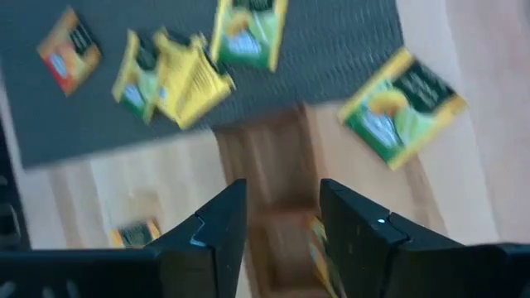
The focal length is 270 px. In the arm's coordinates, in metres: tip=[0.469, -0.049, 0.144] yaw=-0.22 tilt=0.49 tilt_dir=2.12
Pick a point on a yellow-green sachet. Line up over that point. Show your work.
Yellow-green sachet: at (404, 108)
Spot straight below the gripper: (329, 167)
Offset right in the image: about 0.061 m
Offset up in the image: about 0.051 m
Image right, in the arm's axes = (cos(yaw), sin(yaw)) = (cos(-0.22), sin(-0.22)) = (0.976, -0.218)
Image up, in the arm's axes = (-sin(yaw), cos(yaw)) = (0.218, 0.976)
Move = offset right * image right + offset up * image up = 0.061 * (0.976, -0.218) + 0.051 * (0.218, 0.976) = (0.071, 0.036) m
Goal = tip + move = (0.469, -0.049) + (0.071, 0.036) = (0.540, -0.013) m
Distance to move = sqrt(0.071^2 + 0.036^2) = 0.080 m
Lined up already (within 0.02 m)? 0.080 >= 0.02, so no
